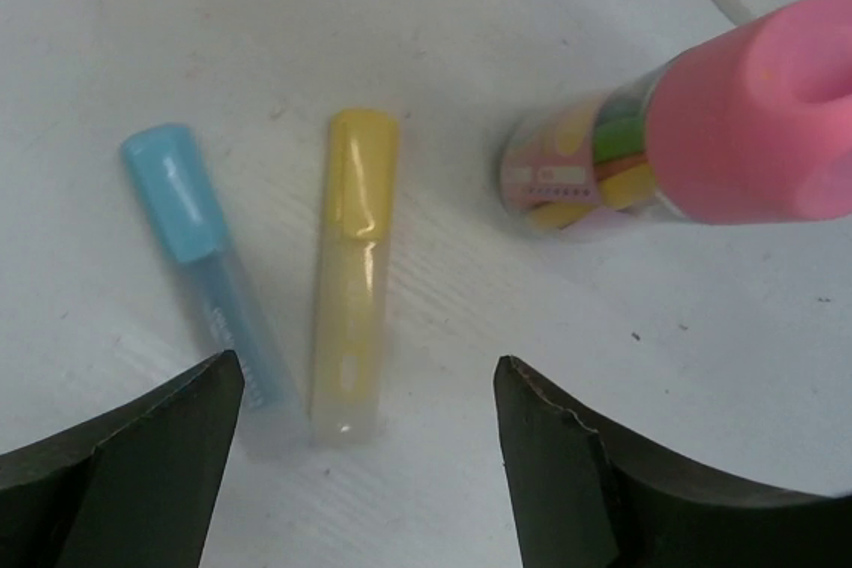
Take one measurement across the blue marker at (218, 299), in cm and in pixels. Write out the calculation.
Physical size ≈ 9.9 cm
Endpoints: (150, 129), (262, 410)
Size in pixels = √((262 − 150)² + (410 − 129)²) = 302 px
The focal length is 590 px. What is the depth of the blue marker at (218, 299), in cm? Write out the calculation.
Depth = focal length × physical size / size in pixels = 590 × 9.9 / 302 = 19.3 cm
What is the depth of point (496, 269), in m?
0.225
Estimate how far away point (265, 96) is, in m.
0.205
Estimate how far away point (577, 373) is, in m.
0.235
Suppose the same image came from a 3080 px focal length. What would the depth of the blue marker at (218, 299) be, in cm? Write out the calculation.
Depth = focal length × physical size / size in pixels = 3080 × 9.9 / 302 = 101.0 cm
